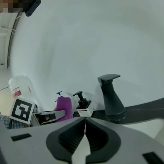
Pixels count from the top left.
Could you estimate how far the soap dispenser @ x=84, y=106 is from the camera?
About 11.6 inches.
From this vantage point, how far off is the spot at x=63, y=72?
About 14.5 inches.
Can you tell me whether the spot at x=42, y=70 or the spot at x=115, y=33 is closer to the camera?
The spot at x=115, y=33.
